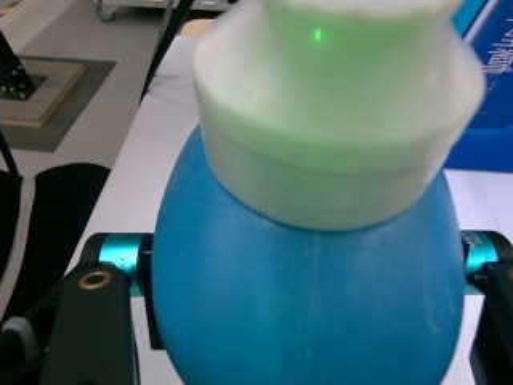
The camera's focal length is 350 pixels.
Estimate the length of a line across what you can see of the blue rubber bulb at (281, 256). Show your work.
True size ~ 6.4 cm
Edge pixels: (154, 256), (462, 256)
Apparent size = 462 - 154 = 308 px
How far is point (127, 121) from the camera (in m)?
1.365
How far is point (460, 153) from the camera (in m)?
0.265
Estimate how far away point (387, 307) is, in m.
0.061
